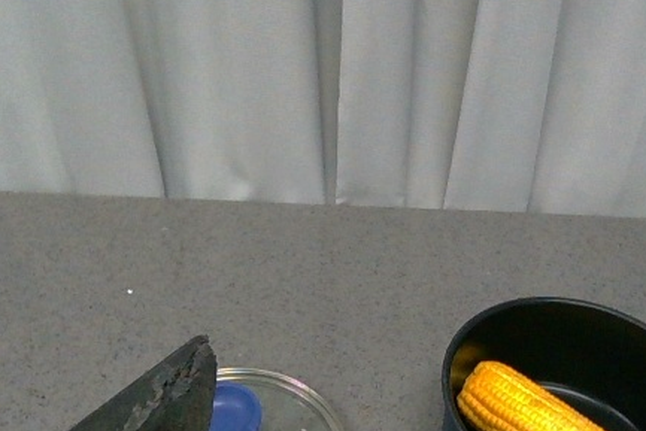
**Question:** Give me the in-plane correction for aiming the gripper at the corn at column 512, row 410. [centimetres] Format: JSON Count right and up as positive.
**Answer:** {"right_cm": 5.9, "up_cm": -20.7}

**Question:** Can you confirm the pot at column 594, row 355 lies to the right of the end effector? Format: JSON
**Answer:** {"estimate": true}

